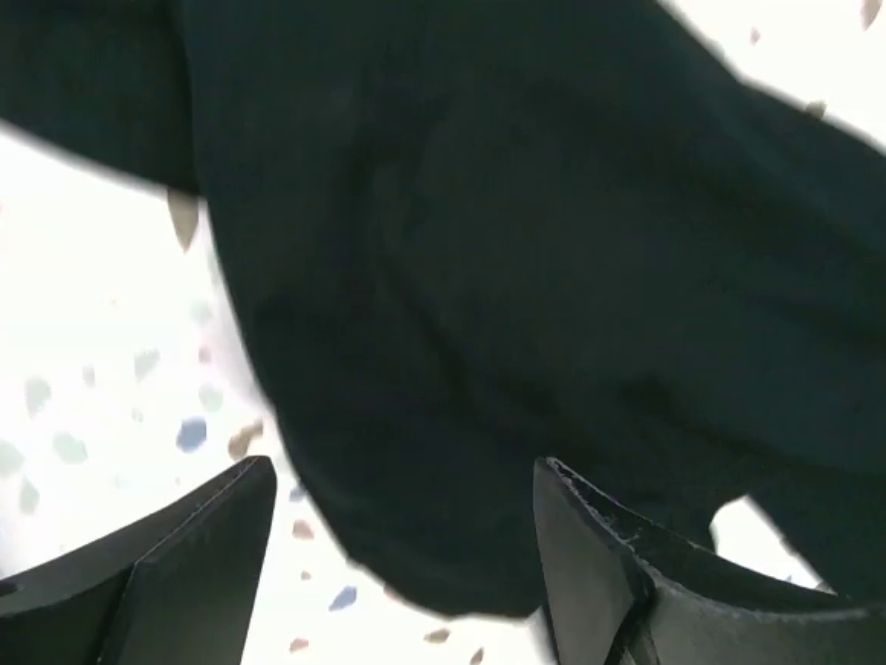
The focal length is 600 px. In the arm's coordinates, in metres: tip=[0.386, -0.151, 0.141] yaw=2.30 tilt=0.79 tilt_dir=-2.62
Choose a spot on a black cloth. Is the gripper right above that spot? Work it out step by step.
Black cloth: pixel (518, 233)
Spot straight below the gripper: (355, 406)
Error right in the image: about 0.075 m
Error up in the image: about 0.079 m
Image right, in the arm's axes = (cos(yaw), sin(yaw)) = (cos(2.30), sin(2.30)) = (-0.666, 0.746)
Image up, in the arm's axes = (-sin(yaw), cos(yaw)) = (-0.746, -0.666)
Move = error right * image right + error up * image up = 0.075 * (-0.666, 0.746) + 0.079 * (-0.746, -0.666) = (-0.109, 0.003) m
New position = tip + move = (0.386, -0.151) + (-0.109, 0.003) = (0.277, -0.148) m
Distance to move = sqrt((-0.109)^2 + 0.003^2) = 0.109 m
Lined up (within 0.02 m)? 0.109 >= 0.02, so no
